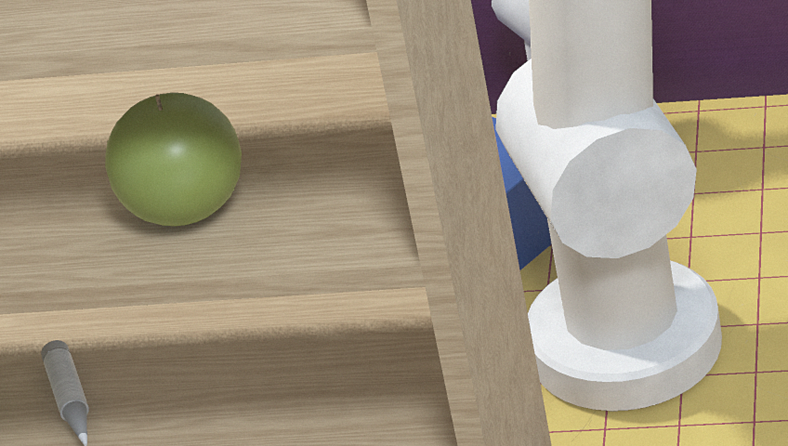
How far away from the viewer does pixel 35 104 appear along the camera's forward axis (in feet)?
6.95

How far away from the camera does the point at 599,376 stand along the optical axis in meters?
2.31

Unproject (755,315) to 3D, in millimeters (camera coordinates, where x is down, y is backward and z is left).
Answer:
(66, -2388, -259)

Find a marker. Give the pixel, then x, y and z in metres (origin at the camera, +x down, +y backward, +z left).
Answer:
(66,386), at (0.105, -2.129, 0.210)

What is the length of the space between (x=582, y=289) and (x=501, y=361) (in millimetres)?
222

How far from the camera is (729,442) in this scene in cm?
228.8

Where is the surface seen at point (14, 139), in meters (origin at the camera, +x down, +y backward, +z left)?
(-0.052, -2.090, 0.239)

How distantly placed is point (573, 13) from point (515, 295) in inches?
7.42

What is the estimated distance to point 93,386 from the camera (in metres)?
2.15

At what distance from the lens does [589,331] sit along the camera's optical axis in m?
2.33

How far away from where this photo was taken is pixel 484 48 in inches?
104.42

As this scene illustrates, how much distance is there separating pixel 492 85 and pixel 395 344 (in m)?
0.57

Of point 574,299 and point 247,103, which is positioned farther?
point 574,299

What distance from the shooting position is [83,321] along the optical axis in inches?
86.96

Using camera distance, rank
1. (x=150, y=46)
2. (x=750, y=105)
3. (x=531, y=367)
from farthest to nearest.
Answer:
(x=750, y=105) > (x=531, y=367) > (x=150, y=46)

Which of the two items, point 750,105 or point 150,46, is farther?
point 750,105

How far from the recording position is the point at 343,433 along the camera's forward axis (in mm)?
2078

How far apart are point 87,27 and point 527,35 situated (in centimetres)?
67.4
